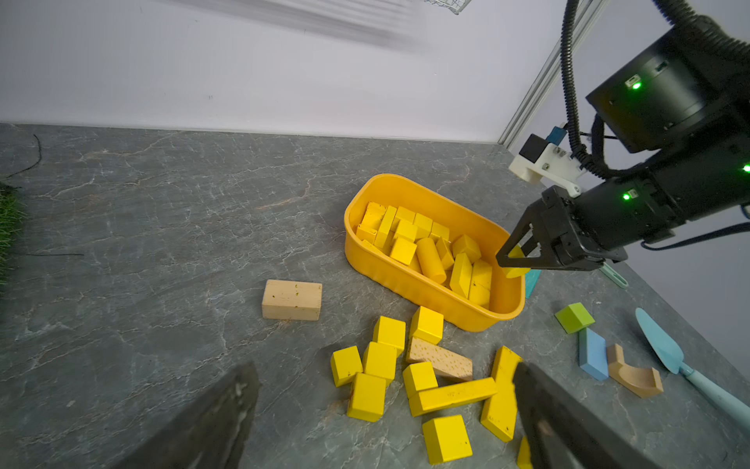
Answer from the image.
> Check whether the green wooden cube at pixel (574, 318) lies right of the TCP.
Yes.
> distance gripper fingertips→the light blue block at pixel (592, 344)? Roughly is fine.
About 42 centimetres.
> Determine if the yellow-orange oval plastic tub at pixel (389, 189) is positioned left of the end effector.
No.
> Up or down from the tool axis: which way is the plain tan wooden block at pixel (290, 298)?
Down.
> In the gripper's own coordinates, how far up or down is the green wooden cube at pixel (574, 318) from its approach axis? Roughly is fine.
Down: 19 centimetres.
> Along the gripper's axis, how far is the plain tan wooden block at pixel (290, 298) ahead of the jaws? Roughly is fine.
About 16 centimetres.
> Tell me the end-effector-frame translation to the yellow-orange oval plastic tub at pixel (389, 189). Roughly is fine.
Right: 2 centimetres; down: 5 centimetres; forward: 34 centimetres.
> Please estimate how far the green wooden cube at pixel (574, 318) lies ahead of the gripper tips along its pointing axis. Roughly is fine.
About 22 centimetres.
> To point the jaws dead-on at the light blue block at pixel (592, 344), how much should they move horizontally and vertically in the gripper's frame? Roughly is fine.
Right: 30 centimetres; down: 21 centimetres.
